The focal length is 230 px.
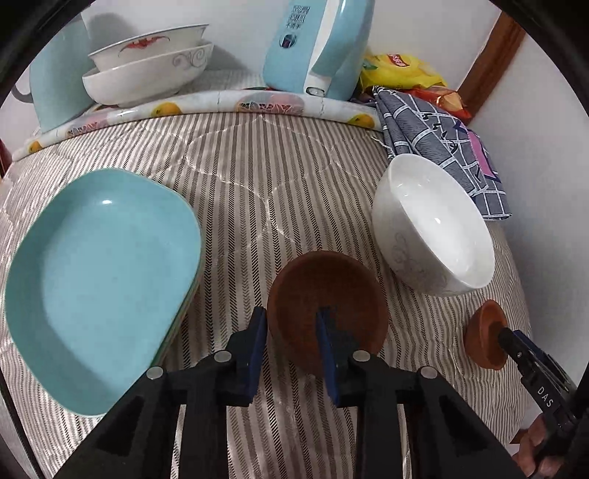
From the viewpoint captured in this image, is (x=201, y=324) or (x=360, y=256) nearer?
(x=201, y=324)

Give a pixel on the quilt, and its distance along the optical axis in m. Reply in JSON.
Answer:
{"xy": [239, 165], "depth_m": 0.185}

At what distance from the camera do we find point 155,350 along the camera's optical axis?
77mm

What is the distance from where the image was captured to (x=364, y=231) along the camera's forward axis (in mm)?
183

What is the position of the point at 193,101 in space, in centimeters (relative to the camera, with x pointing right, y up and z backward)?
(-10.9, 17.3, -19.3)

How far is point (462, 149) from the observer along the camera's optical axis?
9.58 inches

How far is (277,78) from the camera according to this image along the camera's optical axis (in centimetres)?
24.0

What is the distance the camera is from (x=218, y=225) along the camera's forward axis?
0.155m

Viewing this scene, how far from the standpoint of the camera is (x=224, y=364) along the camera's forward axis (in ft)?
0.233

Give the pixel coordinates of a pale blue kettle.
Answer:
[313,44]

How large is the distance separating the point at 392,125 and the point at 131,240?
0.950 ft

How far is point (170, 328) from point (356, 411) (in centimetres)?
12.2

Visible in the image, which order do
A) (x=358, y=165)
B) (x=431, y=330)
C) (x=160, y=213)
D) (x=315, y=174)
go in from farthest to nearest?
(x=358, y=165)
(x=315, y=174)
(x=431, y=330)
(x=160, y=213)

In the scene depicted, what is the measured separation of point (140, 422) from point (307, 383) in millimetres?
102

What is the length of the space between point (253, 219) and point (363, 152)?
0.540 feet

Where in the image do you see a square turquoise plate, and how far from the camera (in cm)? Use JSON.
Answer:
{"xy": [99, 279], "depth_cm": 10.5}

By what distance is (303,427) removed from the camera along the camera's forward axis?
0.109 metres

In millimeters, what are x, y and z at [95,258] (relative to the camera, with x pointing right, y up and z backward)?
(-130, -2, -109)

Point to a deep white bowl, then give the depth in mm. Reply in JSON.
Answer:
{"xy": [437, 228], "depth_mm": 176}

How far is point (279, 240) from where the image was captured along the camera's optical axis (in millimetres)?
161

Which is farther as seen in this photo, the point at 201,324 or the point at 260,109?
the point at 260,109
